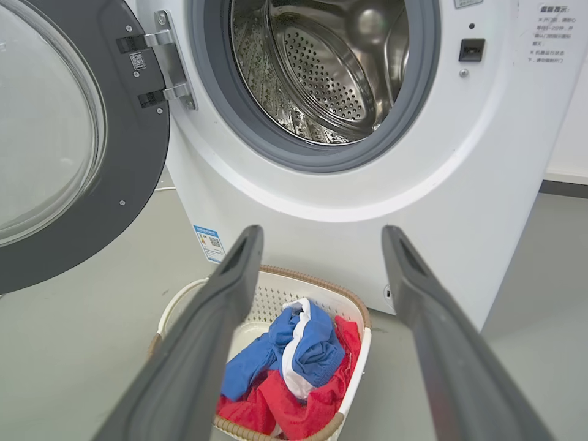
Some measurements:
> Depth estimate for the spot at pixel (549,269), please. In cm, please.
Approximately 63.0 cm
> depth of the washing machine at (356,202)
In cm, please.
Approximately 47.0 cm
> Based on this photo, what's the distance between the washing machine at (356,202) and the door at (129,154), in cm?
Approximately 35.1 cm
